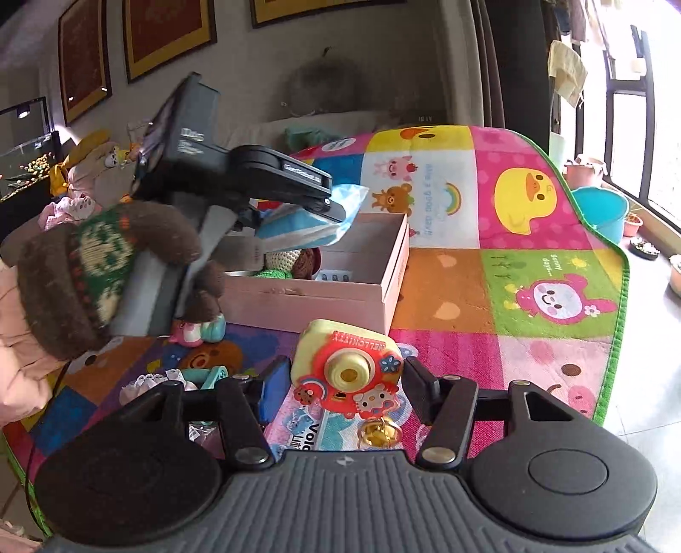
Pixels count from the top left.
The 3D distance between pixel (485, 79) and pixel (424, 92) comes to 48.5 centimetres.
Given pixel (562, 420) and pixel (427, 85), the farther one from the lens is pixel (427, 85).
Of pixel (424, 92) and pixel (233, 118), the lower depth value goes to pixel (424, 92).
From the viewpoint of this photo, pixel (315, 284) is 29.9 centimetres away.
